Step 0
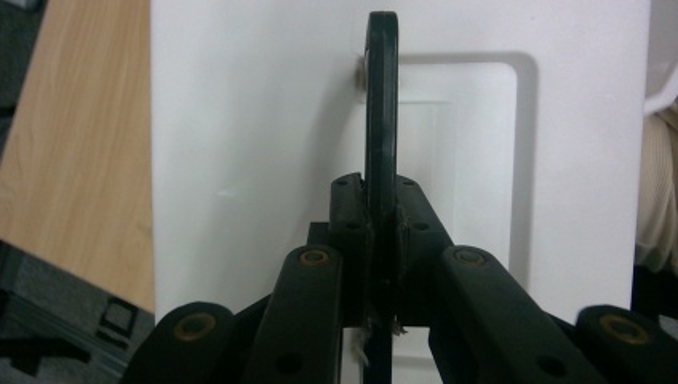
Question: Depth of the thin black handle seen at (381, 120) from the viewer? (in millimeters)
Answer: 87

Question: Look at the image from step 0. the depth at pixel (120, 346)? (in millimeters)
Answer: 1140

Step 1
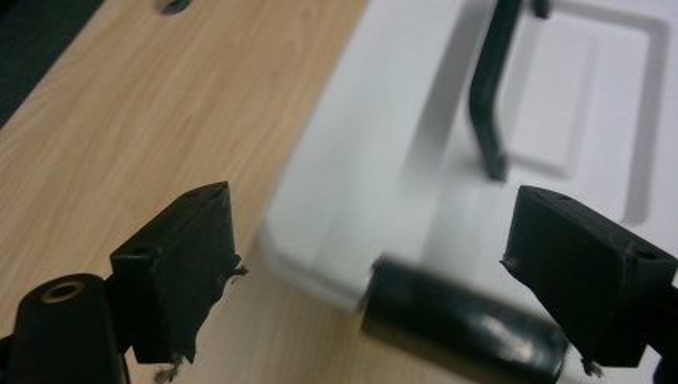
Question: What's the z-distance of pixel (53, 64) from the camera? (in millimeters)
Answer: 396

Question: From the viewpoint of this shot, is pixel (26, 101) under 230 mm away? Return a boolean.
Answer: False

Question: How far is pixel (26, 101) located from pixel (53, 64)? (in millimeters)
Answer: 52

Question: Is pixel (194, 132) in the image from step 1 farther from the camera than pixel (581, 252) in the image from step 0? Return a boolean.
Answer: True

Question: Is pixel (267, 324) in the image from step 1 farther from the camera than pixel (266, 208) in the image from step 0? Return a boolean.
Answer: True

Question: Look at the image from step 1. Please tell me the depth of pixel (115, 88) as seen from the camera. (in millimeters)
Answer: 373

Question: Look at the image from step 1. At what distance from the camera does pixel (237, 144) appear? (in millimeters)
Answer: 331

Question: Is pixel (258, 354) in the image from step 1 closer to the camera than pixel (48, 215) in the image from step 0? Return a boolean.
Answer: True

